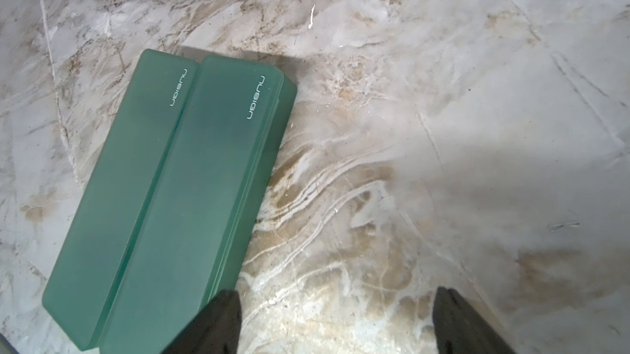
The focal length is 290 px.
Operator: Check whether the green case seen at 83,283 lies right of the TCP.
Robot: No.
Operator: Robot self-check: advance 130 mm in gripper direction; still short of the green case seen at 83,283?
Robot: No.
